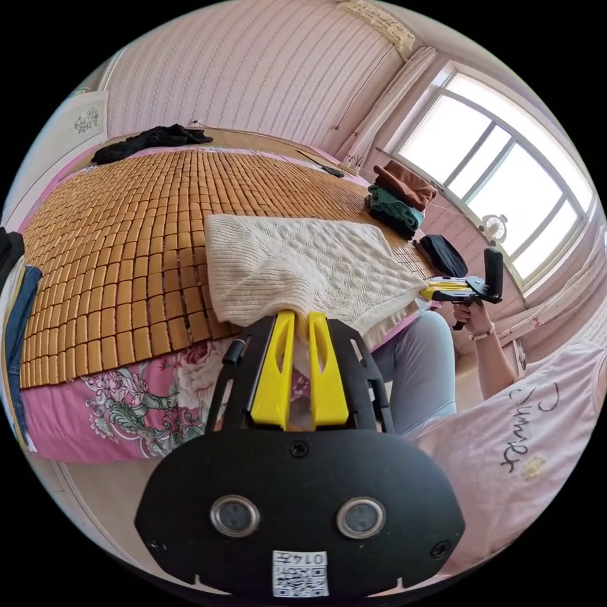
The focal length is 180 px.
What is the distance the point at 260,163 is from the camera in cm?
67.6

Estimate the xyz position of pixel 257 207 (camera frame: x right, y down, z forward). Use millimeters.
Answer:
(-134, -280, 432)

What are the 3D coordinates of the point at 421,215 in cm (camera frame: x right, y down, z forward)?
(59.8, -48.7, 72.8)

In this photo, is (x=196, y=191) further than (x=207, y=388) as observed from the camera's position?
Yes

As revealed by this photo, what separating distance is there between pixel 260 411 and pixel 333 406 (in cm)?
2.9

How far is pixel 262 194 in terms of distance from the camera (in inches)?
19.48

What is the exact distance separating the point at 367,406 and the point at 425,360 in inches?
22.16

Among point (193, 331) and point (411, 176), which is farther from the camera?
point (411, 176)

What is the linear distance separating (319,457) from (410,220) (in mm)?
979

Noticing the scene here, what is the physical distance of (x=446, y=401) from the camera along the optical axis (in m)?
0.398

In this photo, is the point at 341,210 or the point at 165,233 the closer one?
the point at 165,233

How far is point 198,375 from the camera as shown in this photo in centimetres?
19.2

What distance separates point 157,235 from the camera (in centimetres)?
25.5

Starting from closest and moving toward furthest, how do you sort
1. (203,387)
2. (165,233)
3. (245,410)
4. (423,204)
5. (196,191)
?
(245,410) < (203,387) < (165,233) < (196,191) < (423,204)

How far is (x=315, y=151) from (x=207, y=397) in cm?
232.2

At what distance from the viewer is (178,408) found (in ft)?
0.539

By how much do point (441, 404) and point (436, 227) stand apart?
1.987 metres

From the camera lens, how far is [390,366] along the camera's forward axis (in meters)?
0.609

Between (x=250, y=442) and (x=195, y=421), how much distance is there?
0.672 ft

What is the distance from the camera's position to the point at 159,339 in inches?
7.26

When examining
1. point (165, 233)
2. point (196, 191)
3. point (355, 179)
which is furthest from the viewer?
point (355, 179)

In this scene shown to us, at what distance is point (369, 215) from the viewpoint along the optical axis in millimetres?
798

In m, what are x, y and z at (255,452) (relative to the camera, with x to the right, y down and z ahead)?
(-0.016, 0.045, 0.044)
